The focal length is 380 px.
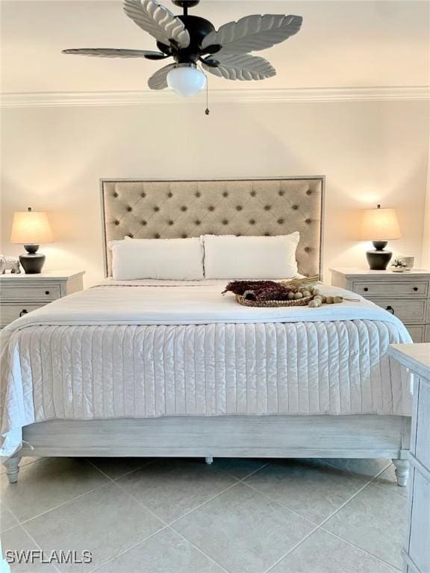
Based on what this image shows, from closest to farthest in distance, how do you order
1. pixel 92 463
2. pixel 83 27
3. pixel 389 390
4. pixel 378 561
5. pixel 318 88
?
1. pixel 378 561
2. pixel 389 390
3. pixel 92 463
4. pixel 83 27
5. pixel 318 88

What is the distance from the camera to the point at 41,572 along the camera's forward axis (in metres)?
1.30

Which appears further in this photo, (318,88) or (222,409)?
(318,88)

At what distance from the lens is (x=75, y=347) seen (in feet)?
5.42

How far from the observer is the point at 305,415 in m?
1.66

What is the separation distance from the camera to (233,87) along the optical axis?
3285 mm

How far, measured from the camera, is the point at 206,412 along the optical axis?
1.64 m

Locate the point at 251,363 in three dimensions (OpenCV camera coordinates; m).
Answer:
(0.15, 0.33, 1.63)

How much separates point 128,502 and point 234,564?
1.75ft

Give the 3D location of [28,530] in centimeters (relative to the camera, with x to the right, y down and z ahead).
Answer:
(-72, 94, 147)

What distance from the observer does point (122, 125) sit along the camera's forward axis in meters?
3.47

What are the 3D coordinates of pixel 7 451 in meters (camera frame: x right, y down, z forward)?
(-0.89, 0.70, 1.63)

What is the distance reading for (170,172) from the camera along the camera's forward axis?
3.51 m

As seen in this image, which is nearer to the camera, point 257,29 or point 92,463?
point 257,29

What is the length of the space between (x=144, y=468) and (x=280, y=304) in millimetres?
1043

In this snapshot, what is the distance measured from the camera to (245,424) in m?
1.69

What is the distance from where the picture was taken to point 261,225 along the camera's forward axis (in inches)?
135

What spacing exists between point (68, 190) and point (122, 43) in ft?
4.80

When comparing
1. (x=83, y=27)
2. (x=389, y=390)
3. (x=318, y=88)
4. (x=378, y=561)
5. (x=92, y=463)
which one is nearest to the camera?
(x=378, y=561)

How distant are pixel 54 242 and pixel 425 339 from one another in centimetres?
334

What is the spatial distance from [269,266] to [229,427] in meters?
1.57

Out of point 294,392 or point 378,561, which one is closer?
point 378,561

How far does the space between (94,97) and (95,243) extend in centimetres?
129
